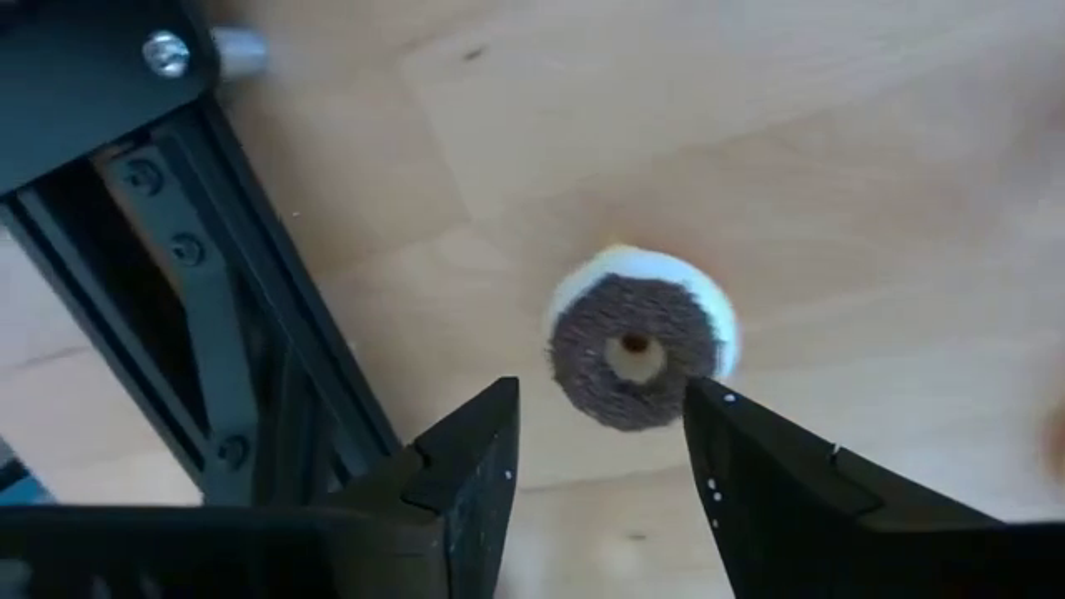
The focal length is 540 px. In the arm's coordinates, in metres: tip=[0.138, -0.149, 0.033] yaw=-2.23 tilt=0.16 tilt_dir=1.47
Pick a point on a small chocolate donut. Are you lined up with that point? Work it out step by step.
Small chocolate donut: at (634, 338)
Where the gripper would land: (593, 333)
Gap right in the picture ≈ 0.011 m
Gap up in the picture ≈ -0.001 m
Picture right, in the arm's axes = (cos(yaw), sin(yaw)) = (cos(-2.23), sin(-2.23)) = (-0.612, -0.790)
Picture up, in the arm's axes = (-sin(yaw), cos(yaw)) = (0.790, -0.612)
Move = gap right × picture right + gap up × picture up = 0.011 × (-0.612, -0.790) + (-0.001) × (0.790, -0.612) = (-0.008, -0.008) m
Goal = tip + move = (0.138, -0.149) + (-0.008, -0.008) = (0.130, -0.157) m
Distance to move = √((-0.008)² + (-0.008)²) = 0.011 m
Lined up (within 0.02 m)? 0.011 < 0.02, so yes
